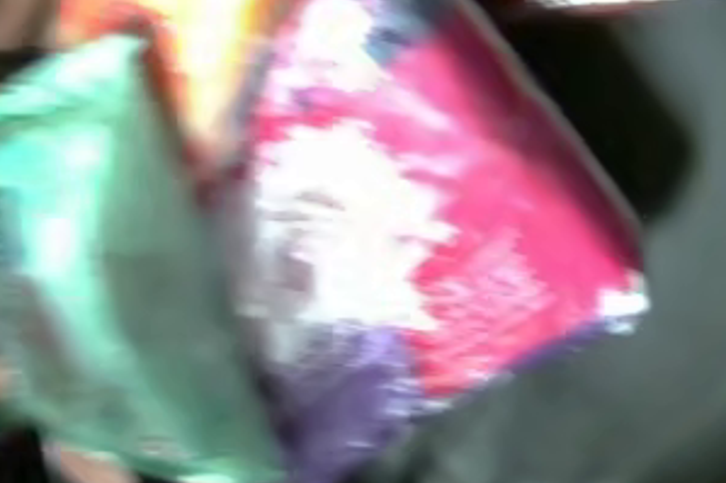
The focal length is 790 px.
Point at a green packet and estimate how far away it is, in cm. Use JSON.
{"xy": [83, 251], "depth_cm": 17.5}
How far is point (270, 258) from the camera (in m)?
0.21
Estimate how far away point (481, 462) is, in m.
0.28
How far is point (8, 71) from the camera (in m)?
0.21
